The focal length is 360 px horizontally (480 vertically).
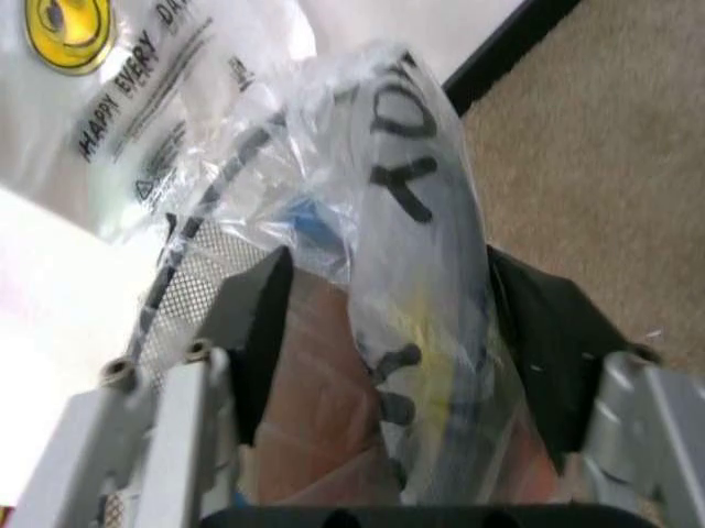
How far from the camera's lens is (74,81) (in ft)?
1.109

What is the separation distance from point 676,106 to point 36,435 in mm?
972

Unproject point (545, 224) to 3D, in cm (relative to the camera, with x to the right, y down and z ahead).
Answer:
(20.6, -3.3, 37.3)

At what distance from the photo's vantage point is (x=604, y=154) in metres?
0.365

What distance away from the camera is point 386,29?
39.8 cm

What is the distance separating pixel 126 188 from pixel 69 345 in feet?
0.845

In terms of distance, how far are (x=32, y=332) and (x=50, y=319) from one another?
0.031 metres

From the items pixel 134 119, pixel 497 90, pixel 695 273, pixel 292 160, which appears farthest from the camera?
pixel 497 90

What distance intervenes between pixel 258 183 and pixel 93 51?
0.286 m

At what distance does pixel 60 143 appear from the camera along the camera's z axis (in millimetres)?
360

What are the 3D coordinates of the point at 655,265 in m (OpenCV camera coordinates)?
(0.268, -0.001, 0.308)

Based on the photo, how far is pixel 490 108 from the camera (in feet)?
1.507

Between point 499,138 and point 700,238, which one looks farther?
point 499,138

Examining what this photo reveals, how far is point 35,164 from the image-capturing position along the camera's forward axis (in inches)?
13.69

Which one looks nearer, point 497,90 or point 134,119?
point 134,119

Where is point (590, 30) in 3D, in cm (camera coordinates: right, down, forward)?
(28.9, -21.3, 42.3)

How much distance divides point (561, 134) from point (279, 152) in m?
0.379

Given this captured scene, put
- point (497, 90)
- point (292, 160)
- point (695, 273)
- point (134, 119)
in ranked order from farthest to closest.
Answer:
point (497, 90) > point (134, 119) > point (695, 273) > point (292, 160)

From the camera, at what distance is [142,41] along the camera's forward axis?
30.7 centimetres

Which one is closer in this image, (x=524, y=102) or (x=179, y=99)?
(x=179, y=99)

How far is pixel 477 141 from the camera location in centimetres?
45.5

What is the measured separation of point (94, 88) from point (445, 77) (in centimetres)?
38.8

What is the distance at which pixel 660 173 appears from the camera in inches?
13.05
